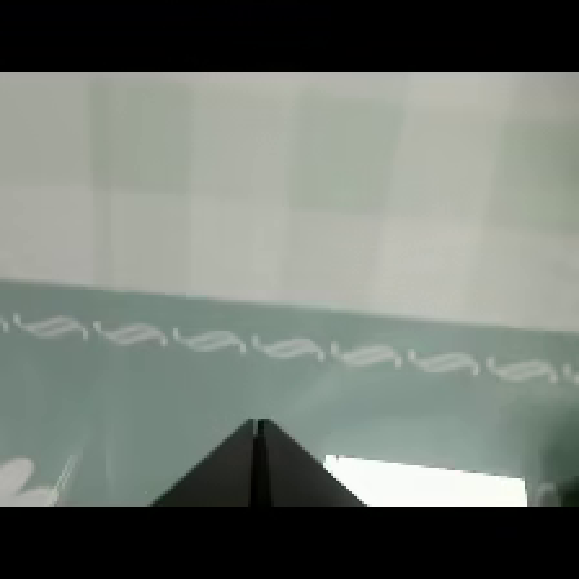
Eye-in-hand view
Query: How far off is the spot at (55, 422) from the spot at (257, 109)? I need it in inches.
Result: About 7.0 in apart.
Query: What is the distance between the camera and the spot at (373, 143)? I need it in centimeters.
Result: It's about 23.5 cm away.
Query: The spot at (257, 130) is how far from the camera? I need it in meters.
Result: It's roughly 0.233 m from the lens.
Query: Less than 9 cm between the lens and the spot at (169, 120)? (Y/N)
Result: N.
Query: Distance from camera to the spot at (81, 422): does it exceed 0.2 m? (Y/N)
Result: Y.
